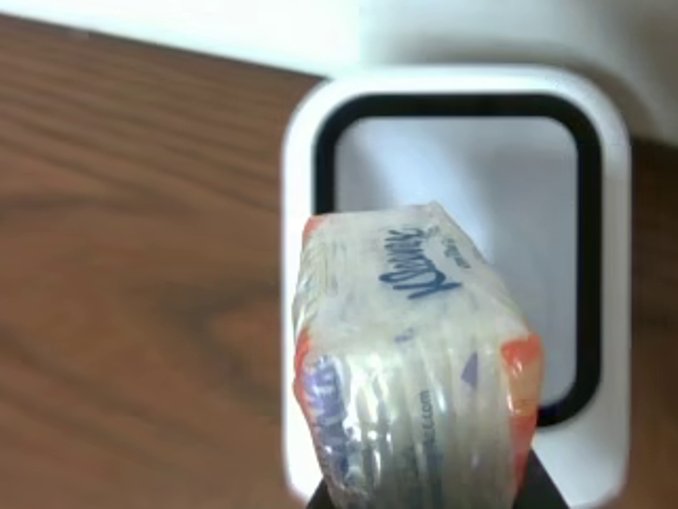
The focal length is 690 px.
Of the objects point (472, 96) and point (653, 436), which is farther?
point (653, 436)

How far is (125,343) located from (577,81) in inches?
7.30

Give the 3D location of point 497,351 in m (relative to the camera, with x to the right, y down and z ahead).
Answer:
(0.016, 0.010, 0.069)

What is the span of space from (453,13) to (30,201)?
0.18m

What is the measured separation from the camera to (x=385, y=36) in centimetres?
26.4

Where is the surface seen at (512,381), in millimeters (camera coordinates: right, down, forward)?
(18, 13, 69)

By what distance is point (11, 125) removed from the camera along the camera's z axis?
0.30 meters

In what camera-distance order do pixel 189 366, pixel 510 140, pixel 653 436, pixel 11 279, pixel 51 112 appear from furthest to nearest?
pixel 51 112 > pixel 11 279 > pixel 189 366 > pixel 653 436 > pixel 510 140

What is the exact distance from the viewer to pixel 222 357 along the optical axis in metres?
0.26

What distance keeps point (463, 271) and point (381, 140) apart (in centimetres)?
10.1

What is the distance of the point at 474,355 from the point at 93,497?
219 millimetres

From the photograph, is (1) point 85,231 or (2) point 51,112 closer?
(1) point 85,231

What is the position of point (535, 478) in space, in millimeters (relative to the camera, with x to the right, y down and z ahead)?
(21, 24, 73)

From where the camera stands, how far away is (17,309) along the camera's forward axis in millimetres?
277

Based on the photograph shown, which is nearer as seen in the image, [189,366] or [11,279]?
[189,366]

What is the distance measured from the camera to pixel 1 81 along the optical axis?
1.024 feet

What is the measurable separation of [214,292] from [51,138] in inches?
3.96

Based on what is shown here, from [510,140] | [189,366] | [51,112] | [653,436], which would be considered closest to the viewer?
[510,140]

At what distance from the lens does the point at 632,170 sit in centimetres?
25.8

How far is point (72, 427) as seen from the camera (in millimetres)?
259

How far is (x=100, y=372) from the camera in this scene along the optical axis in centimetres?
26.4

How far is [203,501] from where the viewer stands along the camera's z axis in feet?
0.80

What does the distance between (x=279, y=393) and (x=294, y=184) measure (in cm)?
9.7
